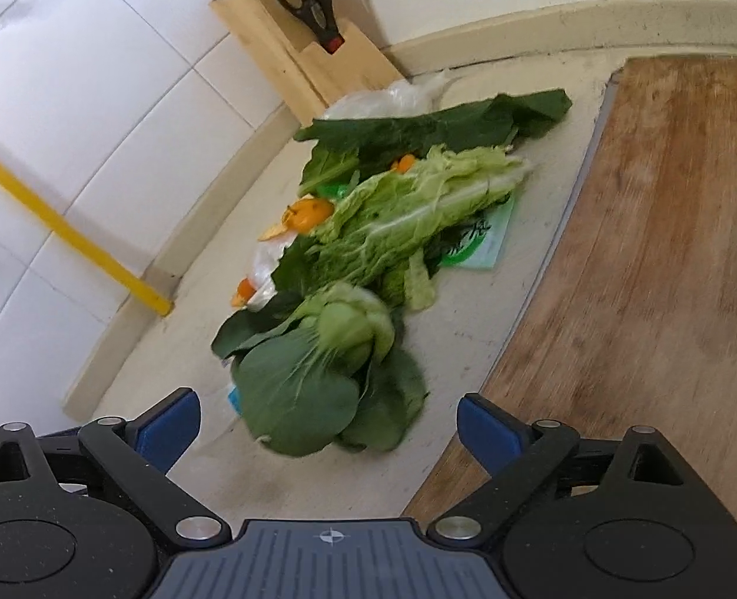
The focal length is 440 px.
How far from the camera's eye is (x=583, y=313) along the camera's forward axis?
173mm

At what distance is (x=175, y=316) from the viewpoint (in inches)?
18.72

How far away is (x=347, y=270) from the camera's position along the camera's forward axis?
277mm

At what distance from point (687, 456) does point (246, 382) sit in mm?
196

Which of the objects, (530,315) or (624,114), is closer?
(530,315)

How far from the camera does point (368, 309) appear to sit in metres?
0.233

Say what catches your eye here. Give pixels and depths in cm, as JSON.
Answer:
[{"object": "wooden cutting board", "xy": [673, 275], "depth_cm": 15.3}, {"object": "green packet", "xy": [480, 246], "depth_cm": 25.8}, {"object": "bok choy", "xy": [325, 369], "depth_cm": 21.4}, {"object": "cabbage leaves", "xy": [414, 210], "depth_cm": 26.3}]

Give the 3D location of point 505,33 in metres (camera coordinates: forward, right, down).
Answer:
(0.351, 0.135, -0.251)

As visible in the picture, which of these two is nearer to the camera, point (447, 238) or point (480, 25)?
point (447, 238)

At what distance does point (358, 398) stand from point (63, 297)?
17.25 inches

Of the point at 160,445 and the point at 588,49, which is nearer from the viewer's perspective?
the point at 160,445

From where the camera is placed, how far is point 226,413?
1.019 feet

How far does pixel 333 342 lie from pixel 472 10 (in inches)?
14.15

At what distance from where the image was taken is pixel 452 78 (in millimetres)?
410

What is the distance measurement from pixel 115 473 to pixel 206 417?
280mm

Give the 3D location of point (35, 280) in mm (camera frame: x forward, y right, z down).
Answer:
(419, -398, -23)

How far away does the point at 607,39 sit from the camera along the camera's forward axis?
0.942 feet

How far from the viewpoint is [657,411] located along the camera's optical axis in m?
0.131
